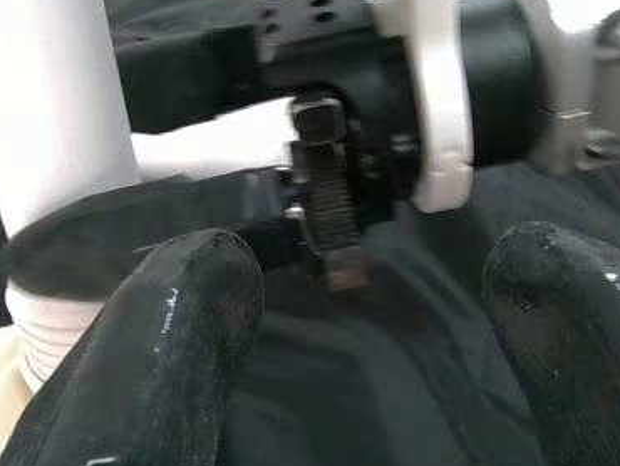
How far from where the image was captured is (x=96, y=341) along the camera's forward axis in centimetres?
6.8

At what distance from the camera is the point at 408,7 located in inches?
5.90

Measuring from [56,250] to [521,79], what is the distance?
0.400ft

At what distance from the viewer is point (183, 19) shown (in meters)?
0.518

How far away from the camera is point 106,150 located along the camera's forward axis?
17.1cm

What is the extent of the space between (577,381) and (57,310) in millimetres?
129

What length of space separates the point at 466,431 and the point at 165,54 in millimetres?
144

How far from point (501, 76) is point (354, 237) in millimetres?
55

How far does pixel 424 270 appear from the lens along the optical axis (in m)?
0.269

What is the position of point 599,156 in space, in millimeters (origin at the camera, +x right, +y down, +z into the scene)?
(78, -21, 183)

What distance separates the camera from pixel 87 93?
0.165 m

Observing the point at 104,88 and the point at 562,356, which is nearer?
the point at 562,356

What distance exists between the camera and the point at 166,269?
0.079 meters

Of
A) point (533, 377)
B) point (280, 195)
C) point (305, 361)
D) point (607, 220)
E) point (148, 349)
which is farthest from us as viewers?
point (607, 220)

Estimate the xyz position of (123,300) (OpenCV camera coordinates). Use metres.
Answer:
(-0.020, 0.007, 0.073)

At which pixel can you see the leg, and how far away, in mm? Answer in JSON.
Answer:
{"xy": [14, 36], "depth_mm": 154}

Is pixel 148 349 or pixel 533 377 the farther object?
pixel 533 377

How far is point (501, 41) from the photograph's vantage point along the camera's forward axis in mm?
169
